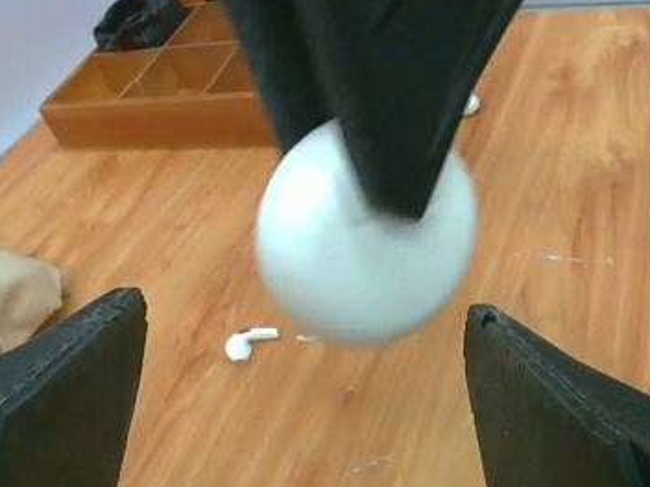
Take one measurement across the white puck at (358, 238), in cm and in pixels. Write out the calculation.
Real size ≈ 4.4 cm
Endpoints: (259, 214), (467, 265)
Size in pixels = √((467 − 259)² + (265 − 214)²) = 214 px
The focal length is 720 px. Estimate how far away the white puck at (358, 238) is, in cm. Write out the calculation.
Distance = focal length × real size / size in pixels = 720 × 4.4 / 214 = 14.8 cm
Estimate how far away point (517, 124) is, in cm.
52.1
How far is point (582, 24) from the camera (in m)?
0.59
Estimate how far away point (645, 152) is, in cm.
46.2
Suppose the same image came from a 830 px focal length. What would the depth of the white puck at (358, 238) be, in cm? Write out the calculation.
Distance = focal length × real size / size in pixels = 830 × 4.4 / 214 = 17.1 cm
